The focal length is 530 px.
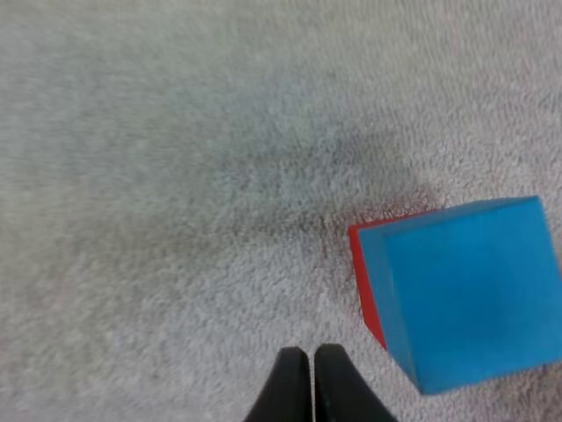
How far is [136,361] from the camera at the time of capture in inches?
8.27

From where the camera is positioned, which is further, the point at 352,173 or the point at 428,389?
the point at 352,173

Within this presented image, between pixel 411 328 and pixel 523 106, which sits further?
pixel 523 106

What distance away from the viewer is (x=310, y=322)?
0.683 feet

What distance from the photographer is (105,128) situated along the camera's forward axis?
21.4 cm

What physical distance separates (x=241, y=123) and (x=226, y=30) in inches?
1.48

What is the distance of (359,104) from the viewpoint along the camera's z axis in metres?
0.211

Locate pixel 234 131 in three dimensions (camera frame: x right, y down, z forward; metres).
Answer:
(-0.023, -0.035, 0.212)

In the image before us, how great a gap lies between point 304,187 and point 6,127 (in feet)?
0.399

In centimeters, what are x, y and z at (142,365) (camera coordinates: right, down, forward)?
(-5.8, 5.6, 21.0)

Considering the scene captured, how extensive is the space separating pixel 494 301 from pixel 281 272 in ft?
0.311

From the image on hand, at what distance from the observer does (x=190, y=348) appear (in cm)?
20.9

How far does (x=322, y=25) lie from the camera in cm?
21.3

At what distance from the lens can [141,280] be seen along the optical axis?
0.692 feet

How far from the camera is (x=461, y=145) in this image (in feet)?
0.685

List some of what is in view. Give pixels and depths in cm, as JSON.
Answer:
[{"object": "blue cube", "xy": [465, 289], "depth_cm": 13.2}, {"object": "red cube", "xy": [370, 282], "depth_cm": 17.7}]

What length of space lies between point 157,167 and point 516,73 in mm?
145

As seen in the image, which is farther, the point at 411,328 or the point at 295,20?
the point at 295,20
